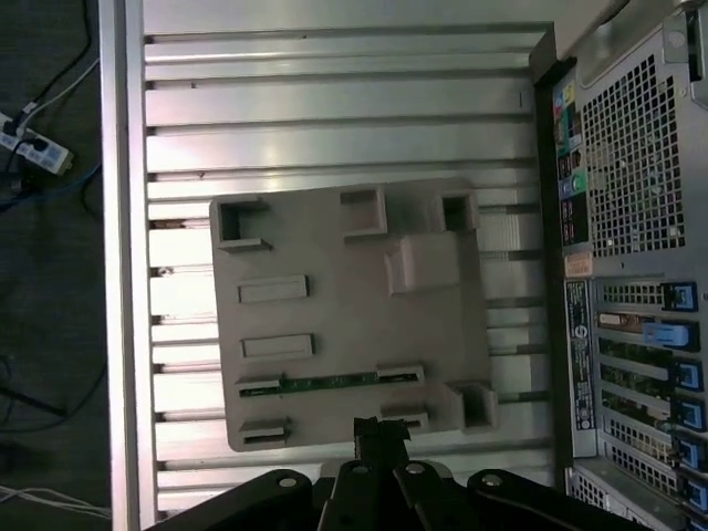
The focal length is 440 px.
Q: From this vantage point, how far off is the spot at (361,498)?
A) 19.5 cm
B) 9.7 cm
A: B
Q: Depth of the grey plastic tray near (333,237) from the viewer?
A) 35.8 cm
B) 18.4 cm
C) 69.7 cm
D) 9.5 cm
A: A
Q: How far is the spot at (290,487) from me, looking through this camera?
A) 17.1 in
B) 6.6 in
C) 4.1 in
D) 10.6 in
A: C
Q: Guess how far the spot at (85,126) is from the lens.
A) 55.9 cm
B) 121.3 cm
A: B
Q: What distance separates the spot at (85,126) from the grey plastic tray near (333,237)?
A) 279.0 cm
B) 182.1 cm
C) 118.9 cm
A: C
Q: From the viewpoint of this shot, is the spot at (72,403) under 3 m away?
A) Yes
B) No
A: A
